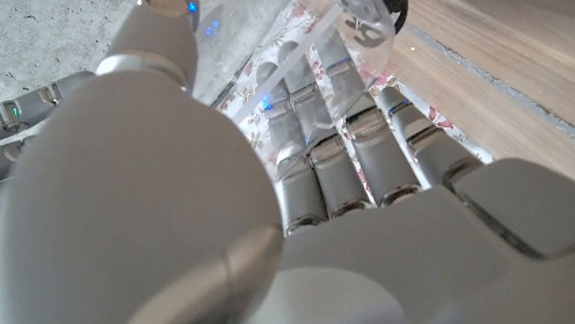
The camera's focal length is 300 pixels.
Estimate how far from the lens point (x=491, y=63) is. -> 7.8 in.
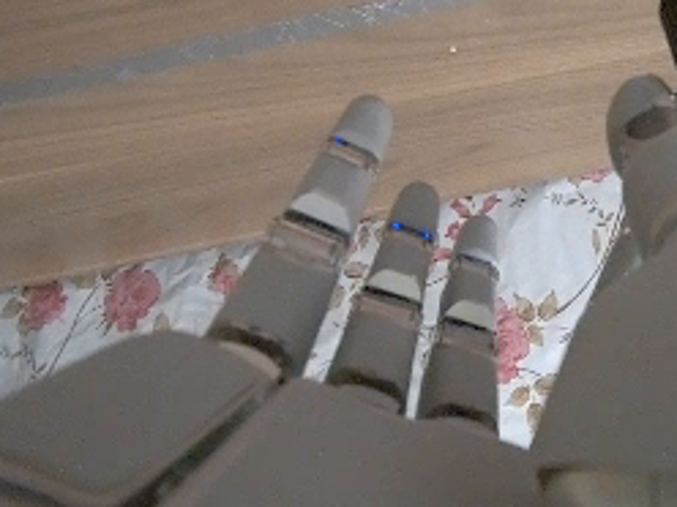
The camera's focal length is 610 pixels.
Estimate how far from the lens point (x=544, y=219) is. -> 23.5 in.
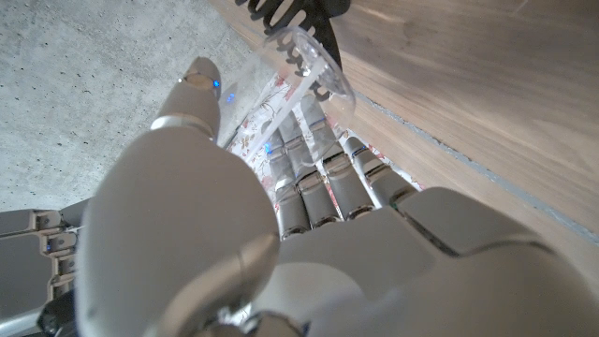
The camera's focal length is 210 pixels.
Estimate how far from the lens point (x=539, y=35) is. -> 3.0 in.
